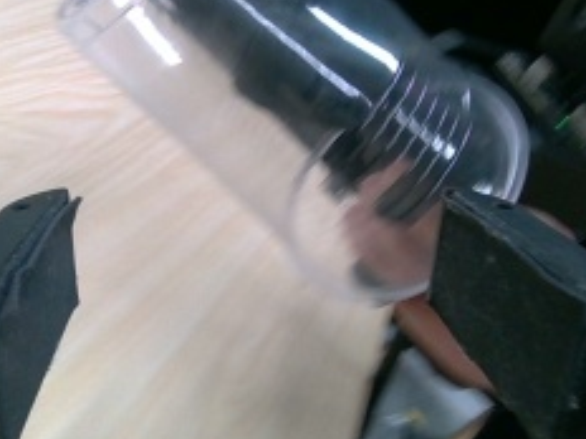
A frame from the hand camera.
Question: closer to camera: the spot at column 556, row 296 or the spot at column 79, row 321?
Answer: The spot at column 556, row 296.

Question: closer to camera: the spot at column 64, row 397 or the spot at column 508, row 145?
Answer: The spot at column 508, row 145.

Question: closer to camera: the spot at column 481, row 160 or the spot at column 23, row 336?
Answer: The spot at column 23, row 336.

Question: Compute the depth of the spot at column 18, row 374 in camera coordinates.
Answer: Approx. 2.9 inches.

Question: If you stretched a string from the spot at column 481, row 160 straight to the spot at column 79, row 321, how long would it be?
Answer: Approx. 6.9 inches.

